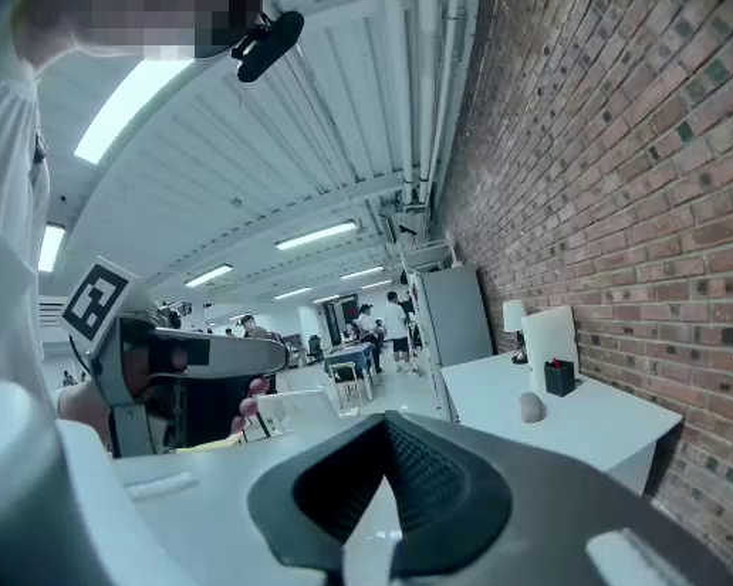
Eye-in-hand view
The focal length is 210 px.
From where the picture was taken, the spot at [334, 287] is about 424 cm away.
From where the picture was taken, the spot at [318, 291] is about 427 cm away.
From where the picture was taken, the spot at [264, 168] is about 206 cm away.
